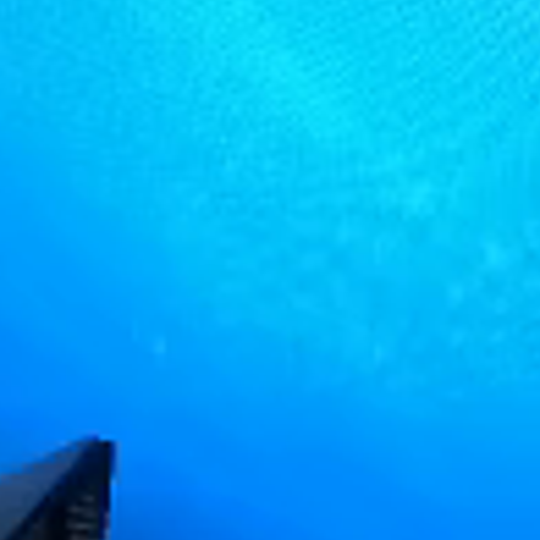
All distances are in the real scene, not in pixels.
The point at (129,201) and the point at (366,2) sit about 92 mm from each other.
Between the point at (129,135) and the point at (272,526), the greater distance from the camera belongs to the point at (272,526).
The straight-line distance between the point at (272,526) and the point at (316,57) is 171 mm.
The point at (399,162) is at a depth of 363 mm.
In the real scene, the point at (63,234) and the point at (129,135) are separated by 40 mm, point to point.
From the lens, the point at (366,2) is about 339 mm away.
